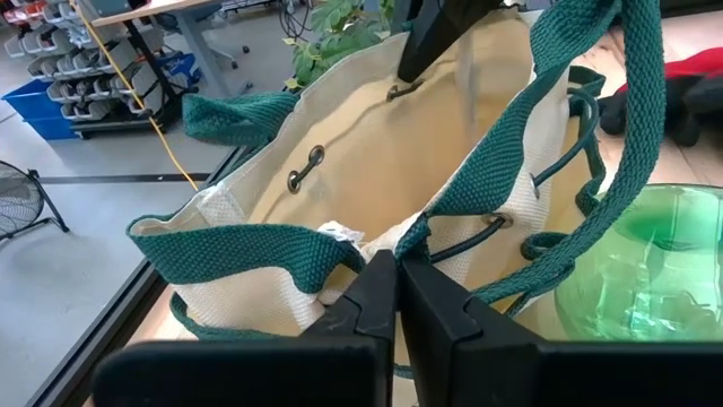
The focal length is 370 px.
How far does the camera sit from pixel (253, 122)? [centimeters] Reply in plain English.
The distance between the lens and pixel (253, 122) is 14.7 cm.
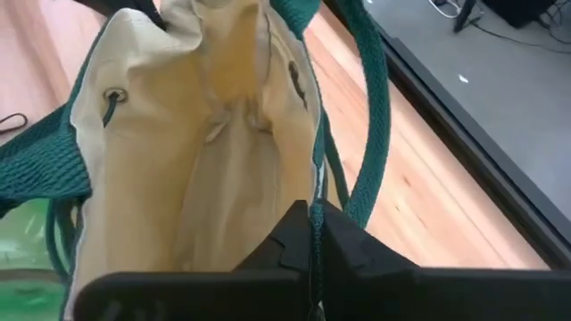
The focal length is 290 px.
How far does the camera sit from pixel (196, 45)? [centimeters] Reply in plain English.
The distance between the lens and pixel (196, 45) is 15.5 cm.
